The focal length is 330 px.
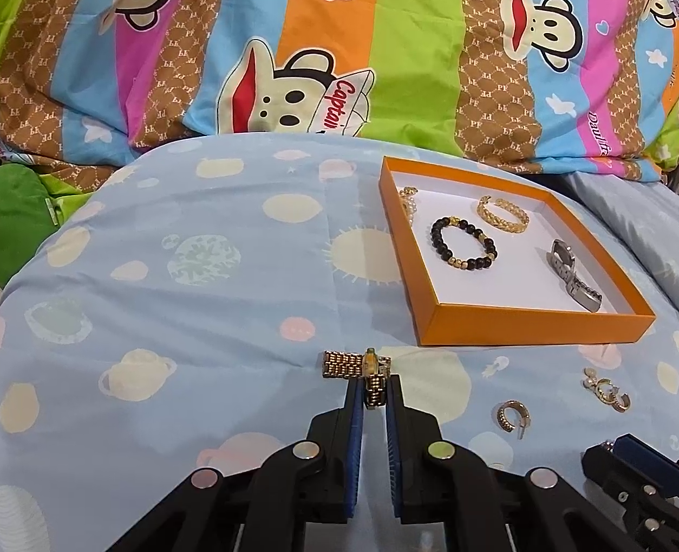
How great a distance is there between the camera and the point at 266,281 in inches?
8.04

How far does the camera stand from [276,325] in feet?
0.590

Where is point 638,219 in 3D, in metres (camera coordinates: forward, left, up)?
(0.331, -0.425, 0.092)

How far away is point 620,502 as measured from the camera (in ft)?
0.271

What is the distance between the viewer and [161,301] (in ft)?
0.599

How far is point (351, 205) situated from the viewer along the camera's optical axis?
0.939 feet

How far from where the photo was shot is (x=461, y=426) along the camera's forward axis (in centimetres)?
14.1

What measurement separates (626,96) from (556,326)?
0.742 meters

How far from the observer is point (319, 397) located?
149 millimetres

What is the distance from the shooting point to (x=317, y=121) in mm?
429

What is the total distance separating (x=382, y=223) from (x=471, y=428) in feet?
0.577

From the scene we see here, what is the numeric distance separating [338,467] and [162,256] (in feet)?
0.651

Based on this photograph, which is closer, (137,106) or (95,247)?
(95,247)

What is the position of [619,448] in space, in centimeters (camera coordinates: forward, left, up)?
(10.4, -13.7, -8.4)

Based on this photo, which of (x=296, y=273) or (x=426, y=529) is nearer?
(x=426, y=529)

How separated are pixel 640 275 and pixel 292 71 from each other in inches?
20.71

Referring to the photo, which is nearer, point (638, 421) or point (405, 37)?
point (638, 421)

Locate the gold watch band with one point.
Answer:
(357, 367)
